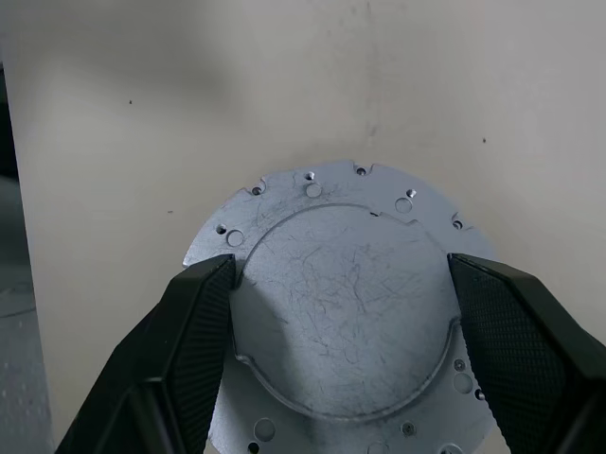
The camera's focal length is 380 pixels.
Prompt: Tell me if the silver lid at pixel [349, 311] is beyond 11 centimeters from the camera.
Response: No

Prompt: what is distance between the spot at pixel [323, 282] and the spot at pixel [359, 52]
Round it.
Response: About 12 centimeters

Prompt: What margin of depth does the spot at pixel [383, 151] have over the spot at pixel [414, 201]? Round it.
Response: About 5 centimeters

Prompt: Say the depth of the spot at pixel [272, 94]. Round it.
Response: About 16 centimeters

